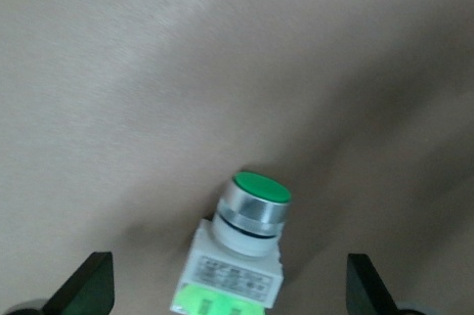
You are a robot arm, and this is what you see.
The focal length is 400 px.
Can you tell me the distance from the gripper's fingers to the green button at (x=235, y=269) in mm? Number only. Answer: 10
